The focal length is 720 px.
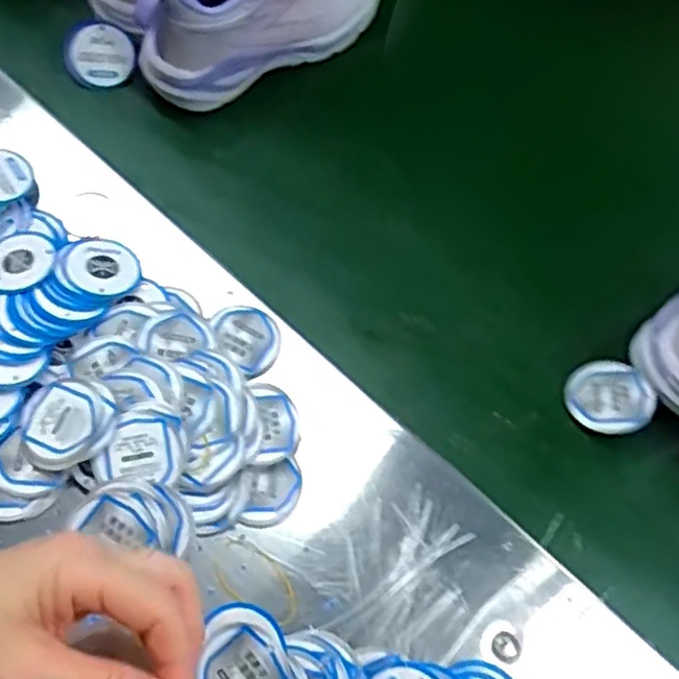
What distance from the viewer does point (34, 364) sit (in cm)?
40.0

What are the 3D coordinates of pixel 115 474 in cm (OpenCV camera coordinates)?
(-12.1, 7.3, 37.4)

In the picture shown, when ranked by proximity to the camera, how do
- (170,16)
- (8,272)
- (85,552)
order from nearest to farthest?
(85,552) → (8,272) → (170,16)

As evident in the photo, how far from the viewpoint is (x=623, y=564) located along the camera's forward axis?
0.433 m

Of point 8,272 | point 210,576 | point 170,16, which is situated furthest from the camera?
point 170,16

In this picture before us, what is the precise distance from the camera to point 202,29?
480 millimetres

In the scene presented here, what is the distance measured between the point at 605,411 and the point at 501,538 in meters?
0.117

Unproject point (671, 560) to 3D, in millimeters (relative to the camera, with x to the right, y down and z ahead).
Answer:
(194, 130, 442)

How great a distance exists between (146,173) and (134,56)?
9.4 cm

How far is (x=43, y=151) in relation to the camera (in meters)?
0.466

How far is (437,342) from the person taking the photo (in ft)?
1.610

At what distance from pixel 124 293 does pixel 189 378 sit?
72 millimetres

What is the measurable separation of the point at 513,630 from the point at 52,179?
39.2cm

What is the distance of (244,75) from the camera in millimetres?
528

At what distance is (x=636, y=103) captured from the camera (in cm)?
65.2

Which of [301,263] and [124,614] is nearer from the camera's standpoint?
[124,614]

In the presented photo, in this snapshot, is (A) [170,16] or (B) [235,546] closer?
(B) [235,546]

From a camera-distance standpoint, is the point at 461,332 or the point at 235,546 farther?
the point at 461,332

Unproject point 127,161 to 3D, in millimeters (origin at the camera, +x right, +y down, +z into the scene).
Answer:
(-158, -133, 522)

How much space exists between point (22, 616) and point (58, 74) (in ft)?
1.378

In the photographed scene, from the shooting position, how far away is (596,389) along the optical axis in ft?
1.566

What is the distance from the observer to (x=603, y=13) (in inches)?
24.28

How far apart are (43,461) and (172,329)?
0.106 m
